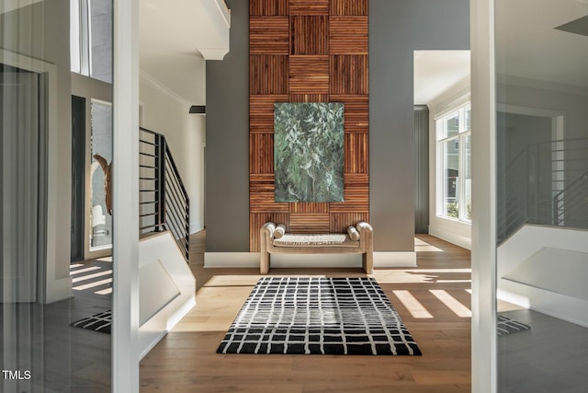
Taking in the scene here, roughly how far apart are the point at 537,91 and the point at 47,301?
5.43ft

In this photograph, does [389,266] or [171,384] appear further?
[389,266]

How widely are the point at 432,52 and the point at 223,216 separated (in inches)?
141

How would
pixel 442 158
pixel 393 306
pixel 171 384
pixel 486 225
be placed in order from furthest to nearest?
pixel 442 158 → pixel 393 306 → pixel 171 384 → pixel 486 225

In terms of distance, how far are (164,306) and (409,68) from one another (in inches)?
167

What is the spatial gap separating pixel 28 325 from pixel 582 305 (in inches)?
60.4

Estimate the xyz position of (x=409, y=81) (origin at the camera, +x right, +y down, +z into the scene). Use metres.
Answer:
(1.54, -1.53, 5.18)

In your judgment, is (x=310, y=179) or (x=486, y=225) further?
(x=310, y=179)

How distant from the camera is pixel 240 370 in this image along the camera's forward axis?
2.18 meters

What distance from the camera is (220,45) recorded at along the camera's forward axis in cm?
490

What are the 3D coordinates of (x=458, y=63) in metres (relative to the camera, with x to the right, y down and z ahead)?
(2.42, -1.94, 5.69)

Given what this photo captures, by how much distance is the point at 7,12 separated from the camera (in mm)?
1007

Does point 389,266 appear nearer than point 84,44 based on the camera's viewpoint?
No

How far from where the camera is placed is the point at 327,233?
5188 millimetres

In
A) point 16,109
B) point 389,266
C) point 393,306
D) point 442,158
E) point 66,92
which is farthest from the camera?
point 442,158

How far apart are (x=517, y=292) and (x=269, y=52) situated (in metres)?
4.61

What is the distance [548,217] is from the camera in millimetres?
1224

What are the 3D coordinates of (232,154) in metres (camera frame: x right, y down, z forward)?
(-0.82, -0.57, 5.21)

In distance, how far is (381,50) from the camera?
5.18 m

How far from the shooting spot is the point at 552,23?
1.21 m

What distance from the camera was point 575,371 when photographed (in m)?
1.09

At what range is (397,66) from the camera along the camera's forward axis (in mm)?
5176

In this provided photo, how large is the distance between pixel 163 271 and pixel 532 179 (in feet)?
7.79
